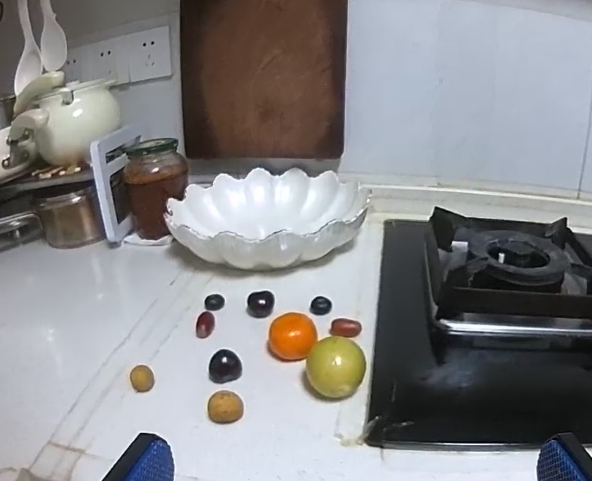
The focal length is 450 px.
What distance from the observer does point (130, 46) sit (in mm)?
716

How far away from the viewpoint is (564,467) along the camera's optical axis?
3.12 inches

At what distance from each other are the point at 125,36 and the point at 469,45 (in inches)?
22.65

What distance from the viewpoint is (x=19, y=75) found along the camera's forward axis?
2.151 ft

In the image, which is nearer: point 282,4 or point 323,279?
point 323,279

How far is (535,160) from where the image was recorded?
25.98 inches

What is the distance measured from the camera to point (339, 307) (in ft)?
1.570

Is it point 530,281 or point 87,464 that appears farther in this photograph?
point 530,281

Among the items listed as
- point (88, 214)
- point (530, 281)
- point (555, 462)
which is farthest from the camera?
point (88, 214)

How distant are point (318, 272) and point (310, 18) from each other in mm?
383

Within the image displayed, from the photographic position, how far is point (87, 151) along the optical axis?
0.666 meters

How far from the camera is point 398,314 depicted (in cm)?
44.9

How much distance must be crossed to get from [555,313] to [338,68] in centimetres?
46.2

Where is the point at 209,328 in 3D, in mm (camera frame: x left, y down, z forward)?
(88, 86, 442)

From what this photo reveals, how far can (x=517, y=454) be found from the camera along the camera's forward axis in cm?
27.2

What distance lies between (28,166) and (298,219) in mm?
494

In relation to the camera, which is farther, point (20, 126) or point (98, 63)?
point (98, 63)

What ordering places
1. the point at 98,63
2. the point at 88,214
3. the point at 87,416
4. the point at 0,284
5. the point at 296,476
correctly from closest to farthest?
the point at 296,476
the point at 87,416
the point at 0,284
the point at 88,214
the point at 98,63

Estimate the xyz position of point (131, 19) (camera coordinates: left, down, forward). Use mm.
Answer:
(302, -399, 700)

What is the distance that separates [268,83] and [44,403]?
540mm

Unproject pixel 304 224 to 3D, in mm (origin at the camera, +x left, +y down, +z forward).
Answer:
(-12, -24, 683)

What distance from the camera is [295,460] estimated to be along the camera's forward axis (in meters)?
0.293

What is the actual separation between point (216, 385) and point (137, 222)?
388 millimetres
